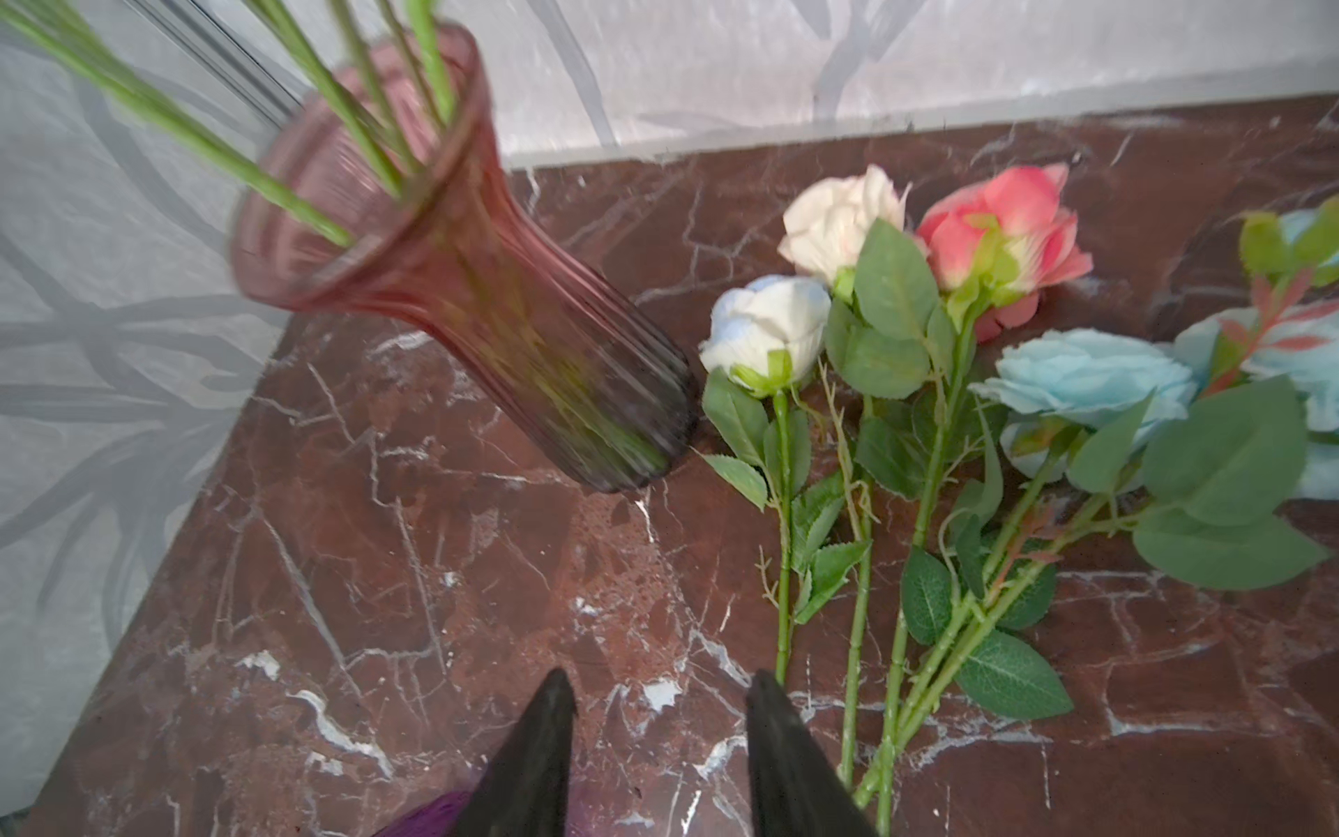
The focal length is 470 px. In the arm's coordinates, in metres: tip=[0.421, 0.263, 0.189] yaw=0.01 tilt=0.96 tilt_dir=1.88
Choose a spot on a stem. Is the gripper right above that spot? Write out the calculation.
Stem: at (778, 399)
Going straight down, the gripper lands at: (780, 668)
Error right in the image ≈ 0.018 m
Error up in the image ≈ 0.133 m
Image right, in the arm's axes = (cos(yaw), sin(yaw)) = (cos(0.01), sin(0.01)) = (1.000, 0.010)
Image up, in the arm's axes = (-sin(yaw), cos(yaw)) = (-0.010, 1.000)
Move = error right × image right + error up × image up = 0.018 × (1.000, 0.010) + 0.133 × (-0.010, 1.000) = (0.017, 0.133) m
New position = tip + move = (0.421, 0.263) + (0.017, 0.133) = (0.438, 0.396) m
Distance to move = √(0.017² + 0.133²) = 0.134 m
Lined up (within 0.02 m)? 0.134 ≥ 0.02, so no
